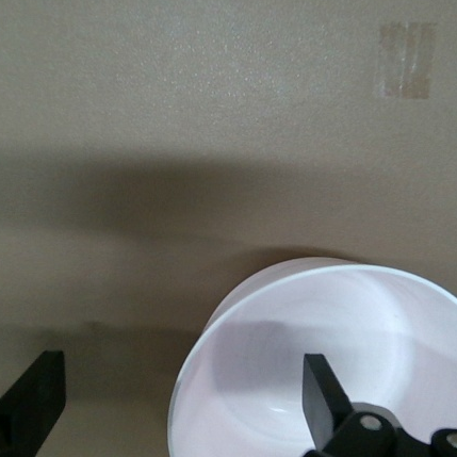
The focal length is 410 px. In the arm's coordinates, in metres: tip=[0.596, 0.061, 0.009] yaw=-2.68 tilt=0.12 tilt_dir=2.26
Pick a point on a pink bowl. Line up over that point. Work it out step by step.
Pink bowl: at (400, 329)
Spot straight below the gripper: (185, 362)
Offset right in the image ≈ 0.095 m
Offset up in the image ≈ 0.002 m
Image right, in the arm's axes = (cos(yaw), sin(yaw)) = (cos(-2.68), sin(-2.68)) = (-0.895, -0.445)
Image up, in the arm's axes = (-sin(yaw), cos(yaw)) = (0.445, -0.895)
Move = offset right × image right + offset up × image up = 0.095 × (-0.895, -0.445) + 0.002 × (0.445, -0.895) = (-0.084, -0.044) m
New position = tip + move = (0.596, 0.061) + (-0.084, -0.044) = (0.512, 0.017) m
Distance to move = √((-0.084)² + (-0.044)²) = 0.095 m
Lined up before moving (within 0.02 m)? 0.095 ≥ 0.02, so no
